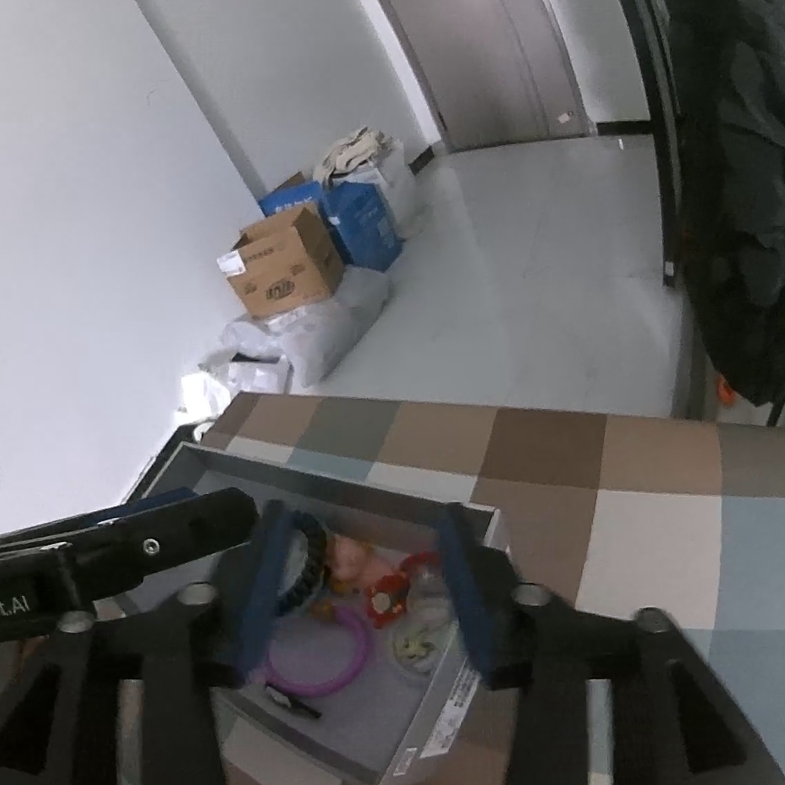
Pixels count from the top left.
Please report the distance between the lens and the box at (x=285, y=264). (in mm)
Maybe 1014 mm.

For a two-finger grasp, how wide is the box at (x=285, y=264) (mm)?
It's about 293 mm across.

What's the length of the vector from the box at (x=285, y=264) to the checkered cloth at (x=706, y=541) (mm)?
Around 1032 mm.

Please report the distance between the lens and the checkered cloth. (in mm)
About 130 mm from the camera.

